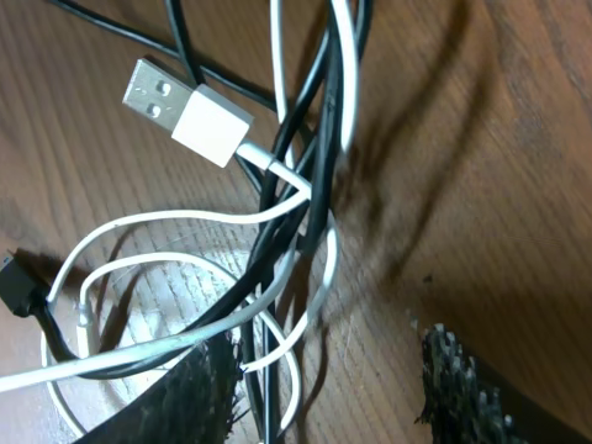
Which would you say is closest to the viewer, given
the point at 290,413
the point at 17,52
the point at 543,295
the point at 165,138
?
the point at 543,295

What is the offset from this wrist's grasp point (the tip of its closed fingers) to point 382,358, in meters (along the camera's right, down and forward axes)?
(0.025, 0.014, 0.047)

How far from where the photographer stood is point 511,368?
0.130 m

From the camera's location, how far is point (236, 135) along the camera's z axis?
0.102 m

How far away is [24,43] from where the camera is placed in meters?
0.192

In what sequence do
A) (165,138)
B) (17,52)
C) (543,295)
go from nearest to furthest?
1. (543,295)
2. (165,138)
3. (17,52)

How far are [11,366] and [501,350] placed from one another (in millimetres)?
206

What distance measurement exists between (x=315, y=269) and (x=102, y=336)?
0.321 ft

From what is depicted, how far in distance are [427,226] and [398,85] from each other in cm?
5.2

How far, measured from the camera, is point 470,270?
134mm

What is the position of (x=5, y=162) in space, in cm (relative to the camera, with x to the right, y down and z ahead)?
(-13.4, -2.8, 19.3)

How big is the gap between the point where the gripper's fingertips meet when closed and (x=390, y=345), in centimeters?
5.5

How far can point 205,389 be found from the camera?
0.079 metres

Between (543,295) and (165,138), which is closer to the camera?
(543,295)

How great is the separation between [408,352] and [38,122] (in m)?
0.188

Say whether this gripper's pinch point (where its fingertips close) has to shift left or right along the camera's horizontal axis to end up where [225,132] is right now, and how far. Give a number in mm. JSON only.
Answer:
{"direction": "left", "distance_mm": 23}

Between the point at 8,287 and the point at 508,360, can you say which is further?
the point at 8,287

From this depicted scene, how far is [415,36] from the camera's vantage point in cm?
14.2

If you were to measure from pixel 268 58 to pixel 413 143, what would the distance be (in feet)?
0.218

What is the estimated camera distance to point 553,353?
0.414 ft

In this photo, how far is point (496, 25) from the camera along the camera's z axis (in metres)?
0.135

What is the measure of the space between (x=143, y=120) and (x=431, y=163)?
119mm

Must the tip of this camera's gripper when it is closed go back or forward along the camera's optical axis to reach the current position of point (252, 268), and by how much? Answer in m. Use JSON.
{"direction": "forward", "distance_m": 0.028}

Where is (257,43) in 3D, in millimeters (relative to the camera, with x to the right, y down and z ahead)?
(-15, -71, 159)

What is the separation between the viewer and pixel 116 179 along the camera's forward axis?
0.175m

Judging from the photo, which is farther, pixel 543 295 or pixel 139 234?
pixel 139 234

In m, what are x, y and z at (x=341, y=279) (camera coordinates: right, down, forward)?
(0.017, 0.021, 0.147)
